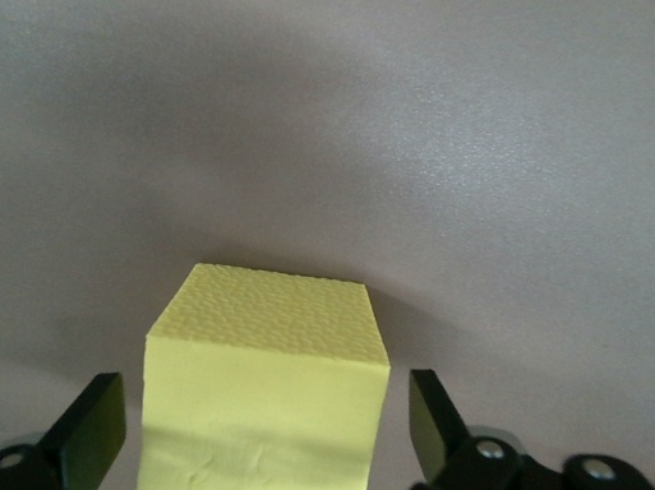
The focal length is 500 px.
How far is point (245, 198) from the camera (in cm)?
17.1
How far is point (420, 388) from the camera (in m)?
0.14
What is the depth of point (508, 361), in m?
0.18
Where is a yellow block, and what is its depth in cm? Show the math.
Pixel: (266, 371)
Endpoints: (145, 383), (383, 397)
Apparent size = sqrt((383 - 145)^2 + (397 - 383)^2) = 238 px
Real size: about 5.6 cm
Depth = focal length * real size / apparent size = 500 * 5.6 / 238 = 11.8 cm
